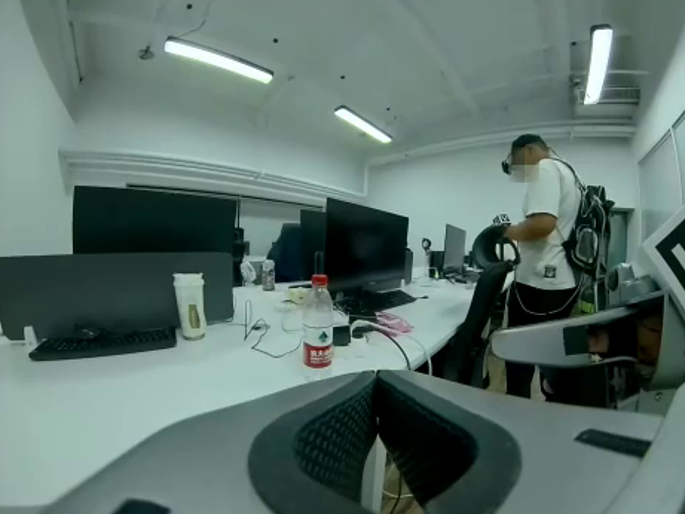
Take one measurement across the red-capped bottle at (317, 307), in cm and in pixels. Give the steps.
Physical size ~ 20.5 cm
Endpoints: (317, 272), (317, 369)
Size in pixels = 369 - 272 = 97 px
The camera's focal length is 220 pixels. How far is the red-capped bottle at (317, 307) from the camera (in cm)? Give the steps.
Depth = focal length * physical size / size in pixels = 220 * 20.5 / 97 = 46.5 cm
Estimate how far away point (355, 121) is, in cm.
285.7
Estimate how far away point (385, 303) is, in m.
1.051
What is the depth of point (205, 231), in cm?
73.6
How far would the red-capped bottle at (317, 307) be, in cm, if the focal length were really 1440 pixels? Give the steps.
Depth = focal length * physical size / size in pixels = 1440 * 20.5 / 97 = 304.3 cm
